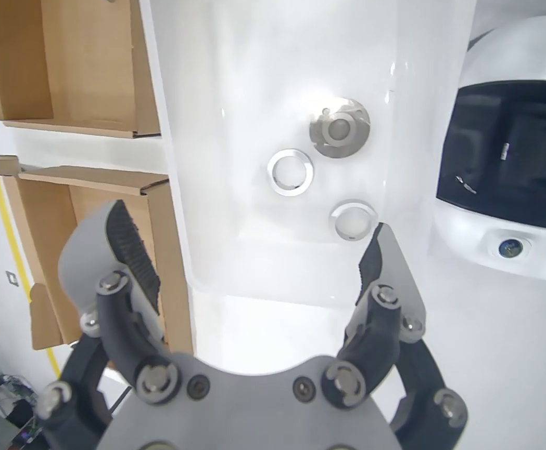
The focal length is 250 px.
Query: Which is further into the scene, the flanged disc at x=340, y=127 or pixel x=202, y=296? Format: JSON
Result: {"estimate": "pixel x=202, y=296"}
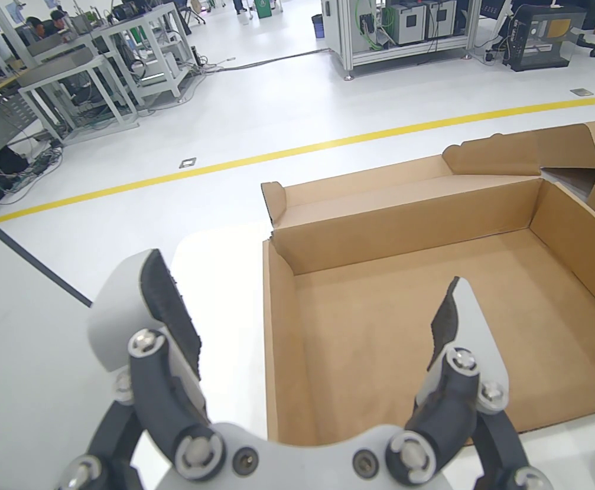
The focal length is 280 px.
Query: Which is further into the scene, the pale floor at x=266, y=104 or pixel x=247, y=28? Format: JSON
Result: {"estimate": "pixel x=247, y=28"}
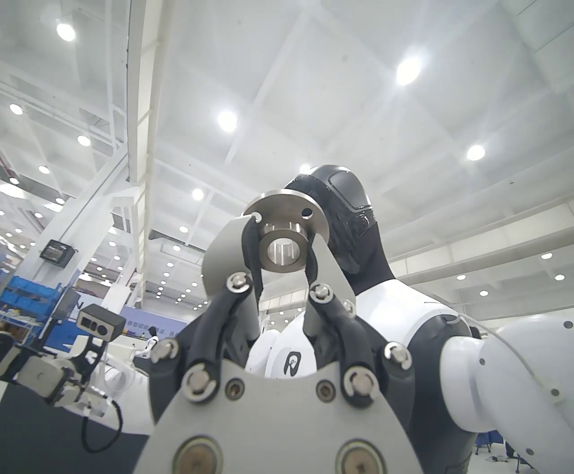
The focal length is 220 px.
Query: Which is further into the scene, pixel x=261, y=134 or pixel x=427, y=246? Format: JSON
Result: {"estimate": "pixel x=427, y=246"}
